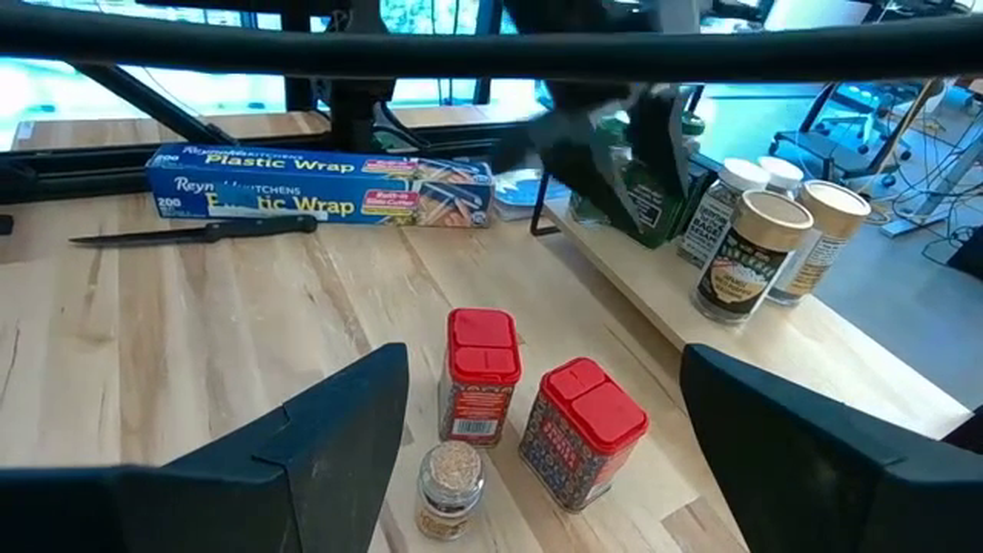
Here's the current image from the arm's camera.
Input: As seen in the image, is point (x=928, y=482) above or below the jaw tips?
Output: Below.
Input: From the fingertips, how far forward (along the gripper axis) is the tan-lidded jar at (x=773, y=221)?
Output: 28.6 cm.
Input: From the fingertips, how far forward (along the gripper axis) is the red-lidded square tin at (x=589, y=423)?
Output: 15.7 cm.
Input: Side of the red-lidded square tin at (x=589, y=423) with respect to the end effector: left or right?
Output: Right.
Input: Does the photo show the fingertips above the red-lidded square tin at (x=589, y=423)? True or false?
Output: True.
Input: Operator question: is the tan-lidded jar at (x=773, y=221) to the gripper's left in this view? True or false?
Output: False.
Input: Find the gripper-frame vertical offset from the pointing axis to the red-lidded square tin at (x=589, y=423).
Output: Down by 13.3 cm.
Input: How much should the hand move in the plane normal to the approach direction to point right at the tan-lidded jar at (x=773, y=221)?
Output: Right by 20.4 cm, then down by 3.9 cm.
